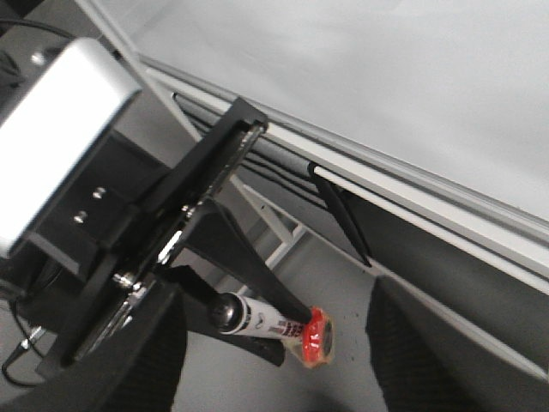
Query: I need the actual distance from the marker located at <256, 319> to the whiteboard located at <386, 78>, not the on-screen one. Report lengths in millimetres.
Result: 186 millimetres
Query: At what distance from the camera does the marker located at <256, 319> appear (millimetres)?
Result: 173 millimetres
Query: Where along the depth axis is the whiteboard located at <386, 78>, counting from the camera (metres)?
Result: 0.280 metres
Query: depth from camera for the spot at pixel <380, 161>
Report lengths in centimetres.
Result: 37.3 centimetres
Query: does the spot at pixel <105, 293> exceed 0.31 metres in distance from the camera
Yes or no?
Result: no
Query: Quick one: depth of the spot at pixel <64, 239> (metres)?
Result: 0.183 metres
